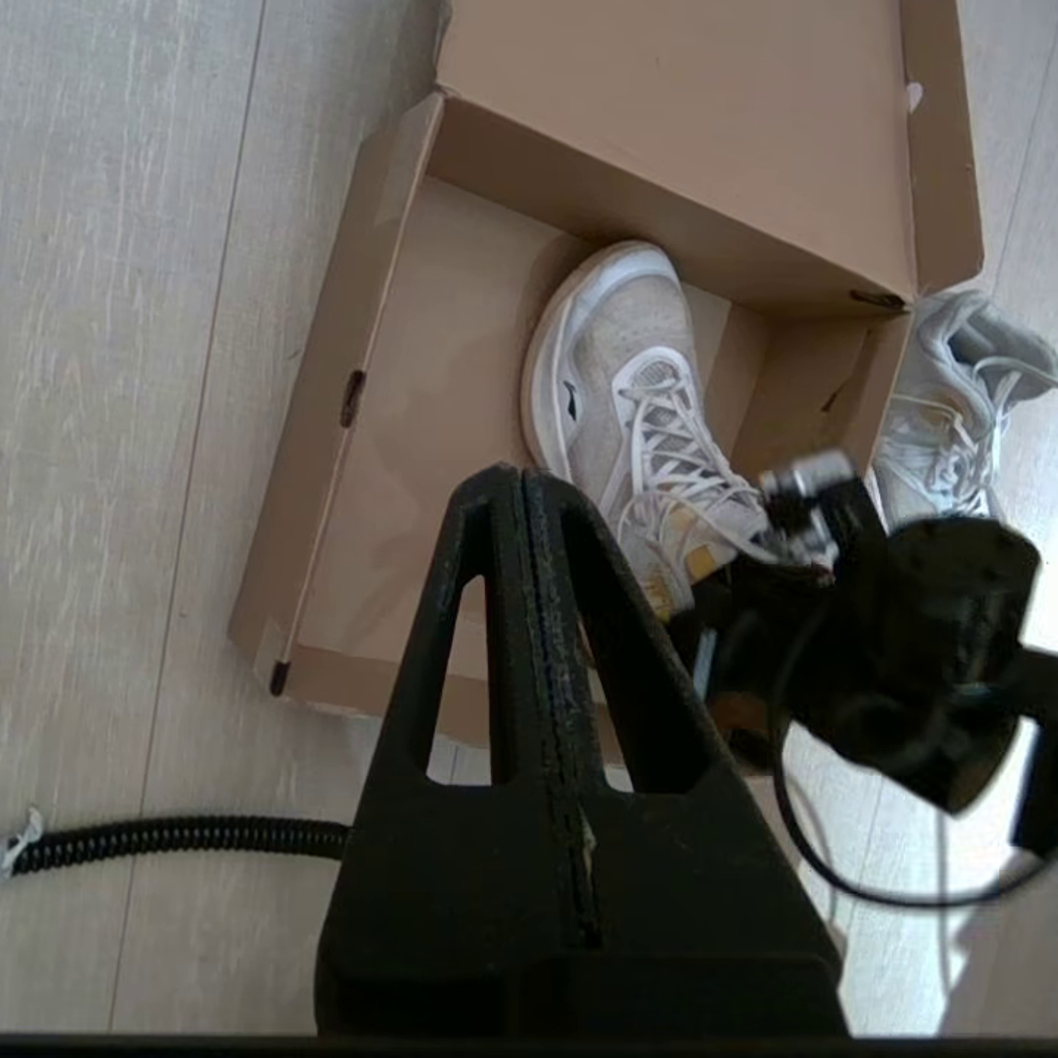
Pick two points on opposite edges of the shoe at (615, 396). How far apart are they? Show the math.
Physical span ≈ 20.9 cm
Opposite edges: (570, 276), (693, 598)
Span in the image = √((693 - 570)² + (598 - 276)²) = 345 px
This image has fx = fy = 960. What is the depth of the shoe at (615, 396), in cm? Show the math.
Distance from the camera = focal length · physical span / span in the image = 960 · 20.9 / 345 = 58.2 cm
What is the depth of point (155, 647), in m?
0.575
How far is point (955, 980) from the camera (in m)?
0.889
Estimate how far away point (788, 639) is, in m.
0.483
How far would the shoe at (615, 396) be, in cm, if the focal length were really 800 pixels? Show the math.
Distance from the camera = focal length · physical span / span in the image = 800 · 20.9 / 345 = 48.5 cm
